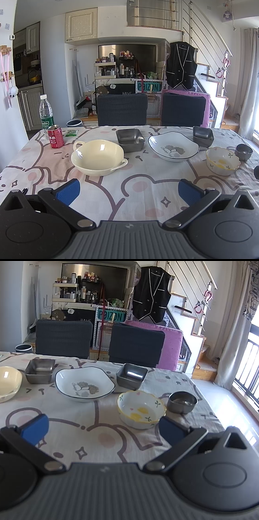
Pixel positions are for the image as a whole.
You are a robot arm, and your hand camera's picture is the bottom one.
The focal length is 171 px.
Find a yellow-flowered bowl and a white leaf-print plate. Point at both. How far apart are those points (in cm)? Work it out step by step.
Yellow-flowered bowl: at (141, 408), depth: about 52.0 cm
White leaf-print plate: at (85, 384), depth: about 60.9 cm
Offset in the image plane: about 19.9 cm
Depth offset = 60.9 - 52.0 = 8.9 cm
Distance = sqrt(offset in the image plane^2 + depth offset^2) = sqrt(19.9^2 + 8.9^2) = 21.8 cm
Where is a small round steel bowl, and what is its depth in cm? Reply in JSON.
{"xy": [182, 401], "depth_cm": 56.1}
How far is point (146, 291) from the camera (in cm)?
181.0
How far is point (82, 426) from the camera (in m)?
0.44
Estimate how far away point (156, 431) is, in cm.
44.9
